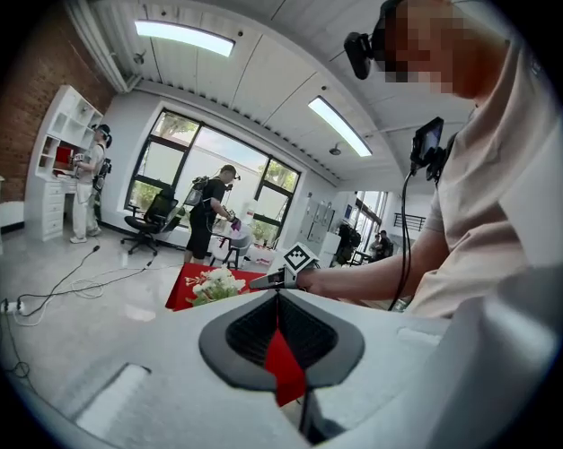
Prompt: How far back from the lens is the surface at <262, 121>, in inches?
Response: 90.9 in

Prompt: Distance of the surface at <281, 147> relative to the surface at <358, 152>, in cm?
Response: 167.4 cm

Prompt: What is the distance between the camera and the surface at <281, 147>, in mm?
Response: 2790 mm

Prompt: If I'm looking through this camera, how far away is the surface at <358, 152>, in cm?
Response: 178.6 cm

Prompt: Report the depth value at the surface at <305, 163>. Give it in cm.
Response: 315.6 cm

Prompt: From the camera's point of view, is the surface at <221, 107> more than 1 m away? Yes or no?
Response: yes

